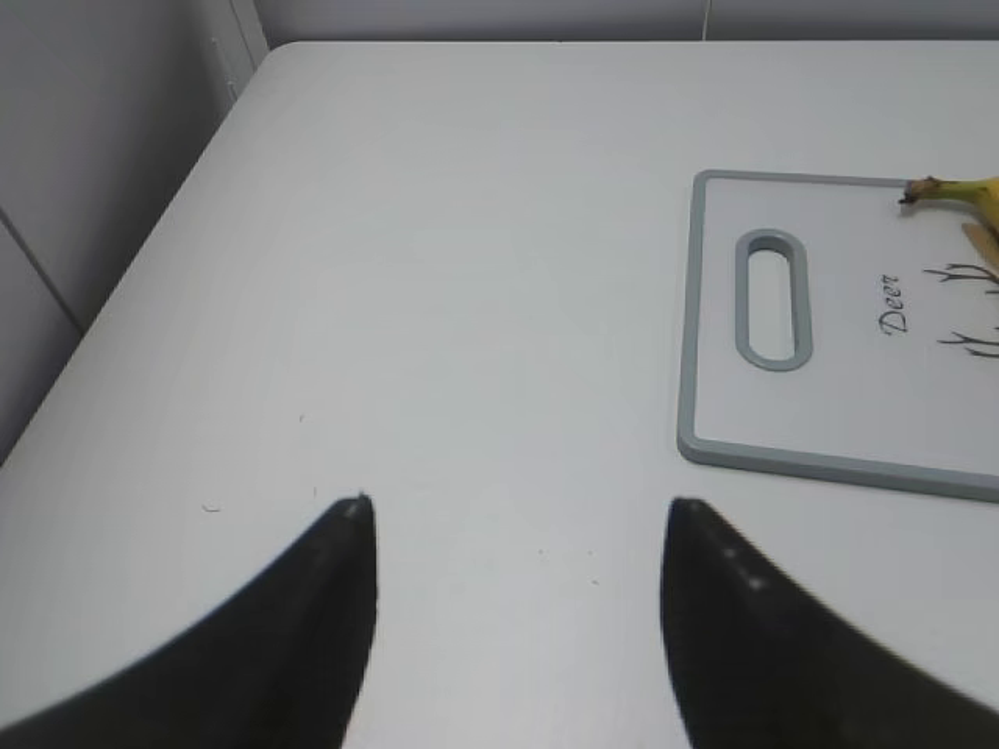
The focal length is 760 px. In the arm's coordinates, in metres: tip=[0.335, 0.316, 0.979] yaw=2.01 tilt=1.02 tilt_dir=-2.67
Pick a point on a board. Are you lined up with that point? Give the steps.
Board: pixel (843, 456)
Where the gripper would land, going straight down: below the image
Offset right in the image: about 0.152 m
Offset up in the image: about 0.142 m
Image right, in the arm's axes = (cos(yaw), sin(yaw)) = (cos(2.01), sin(2.01)) = (-0.425, 0.905)
Image up, in the arm's axes = (-sin(yaw), cos(yaw)) = (-0.905, -0.425)
Move = offset right * image right + offset up * image up = 0.152 * (-0.425, 0.905) + 0.142 * (-0.905, -0.425) = (-0.193, 0.077) m
Goal = tip + move = (0.335, 0.316) + (-0.193, 0.077) = (0.142, 0.393) m
Length of the move = sqrt((-0.193)^2 + 0.077^2) = 0.208 m
Lined up (within 0.02 m)? 0.208 >= 0.02, so no
